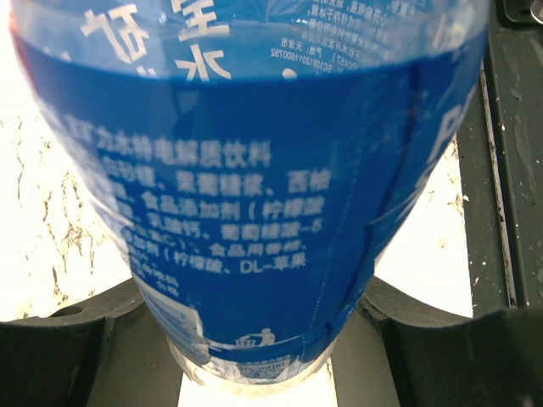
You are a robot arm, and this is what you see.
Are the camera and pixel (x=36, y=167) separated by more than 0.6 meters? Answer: nope
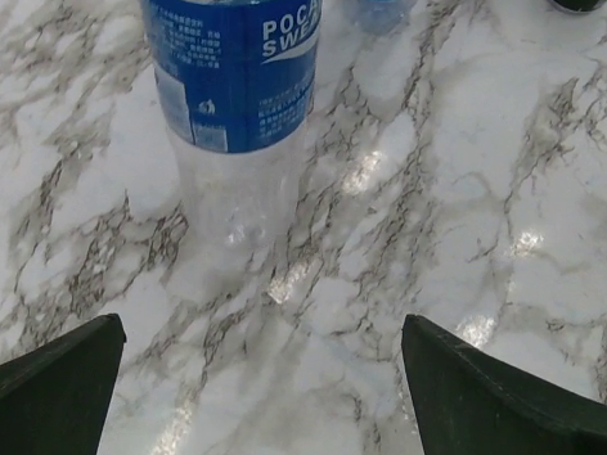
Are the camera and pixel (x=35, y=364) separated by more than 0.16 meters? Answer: nope
